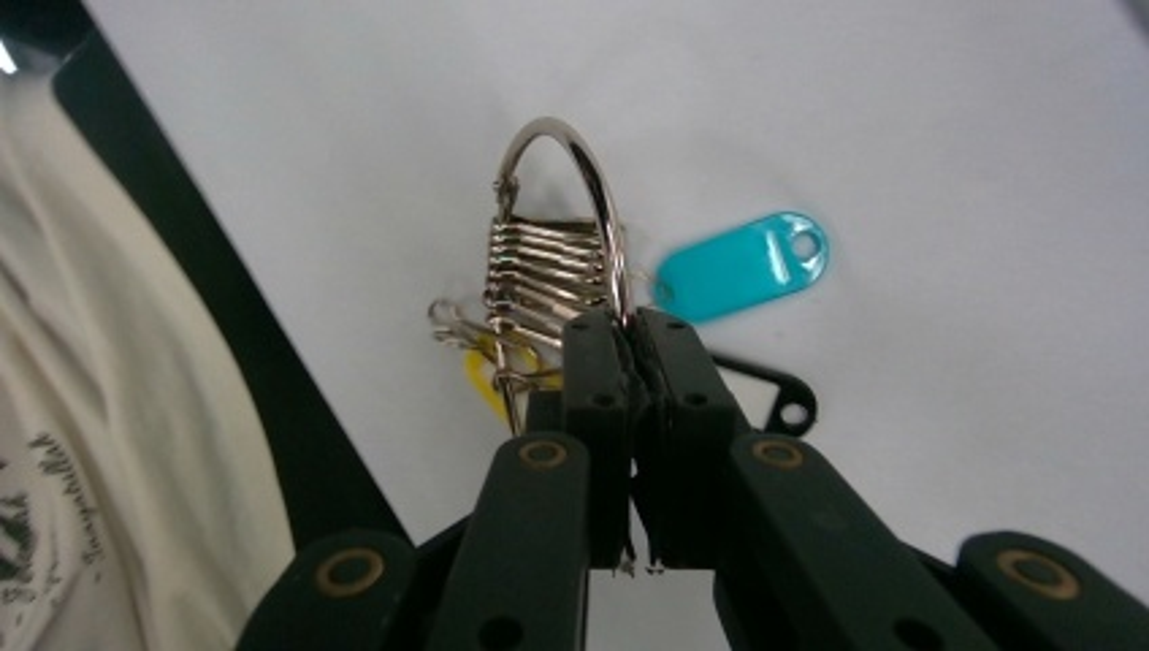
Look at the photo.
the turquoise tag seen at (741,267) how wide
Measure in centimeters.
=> 2.1 cm
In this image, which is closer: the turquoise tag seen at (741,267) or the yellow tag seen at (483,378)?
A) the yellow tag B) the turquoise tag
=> B) the turquoise tag
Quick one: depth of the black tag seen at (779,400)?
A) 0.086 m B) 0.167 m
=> B) 0.167 m
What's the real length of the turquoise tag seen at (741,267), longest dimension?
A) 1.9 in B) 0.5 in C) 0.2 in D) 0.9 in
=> A) 1.9 in
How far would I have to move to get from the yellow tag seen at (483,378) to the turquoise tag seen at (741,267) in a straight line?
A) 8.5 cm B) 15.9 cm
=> A) 8.5 cm
